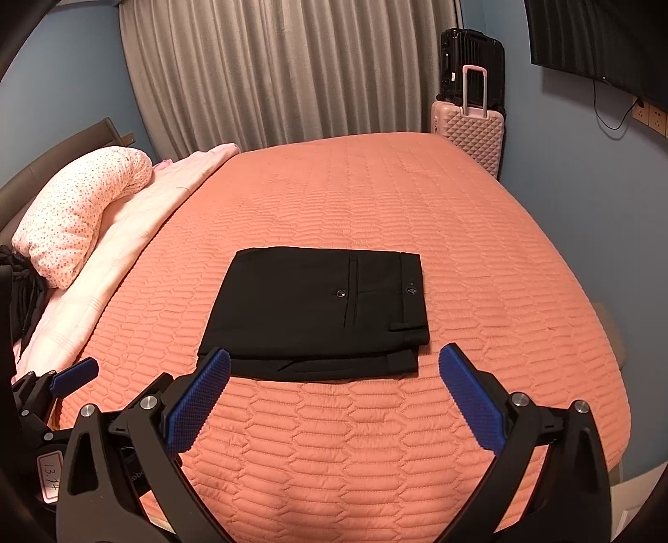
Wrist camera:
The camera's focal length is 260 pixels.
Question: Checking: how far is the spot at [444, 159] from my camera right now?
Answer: I'd estimate 36.4 in.

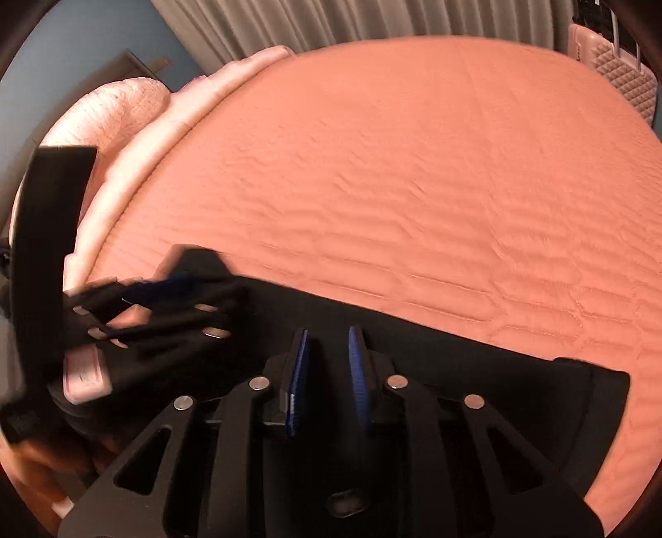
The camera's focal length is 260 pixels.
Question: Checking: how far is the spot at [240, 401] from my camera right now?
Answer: I'd estimate 2.9 in.

